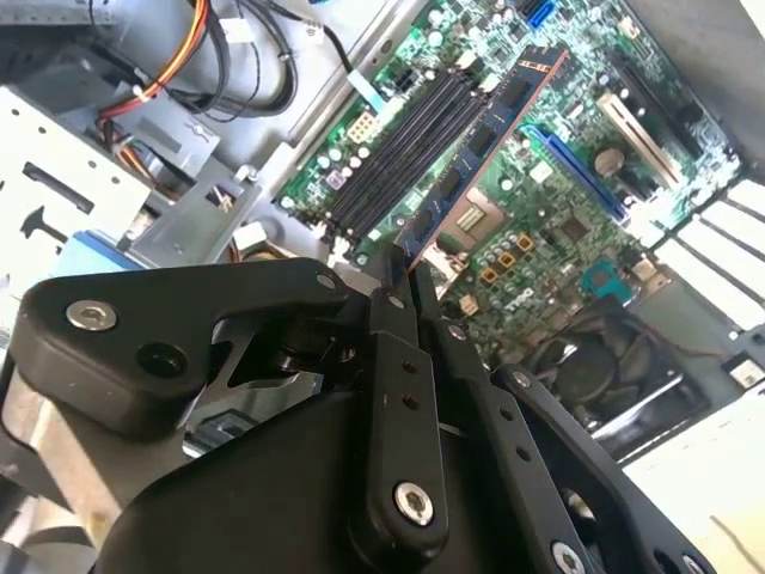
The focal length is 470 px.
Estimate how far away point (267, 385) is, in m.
0.104
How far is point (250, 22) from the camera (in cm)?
30.1
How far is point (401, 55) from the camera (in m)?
0.302
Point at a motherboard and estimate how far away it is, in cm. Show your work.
Location: (614, 152)
Opposite edges: (392, 57), (646, 260)
Size in the image = sqrt((646 - 392)**2 + (260 - 57)**2) = 325 px
Real size ~ 23.5 cm
Depth = focal length * real size / size in the image = 470 * 23.5 / 325 = 34.0 cm
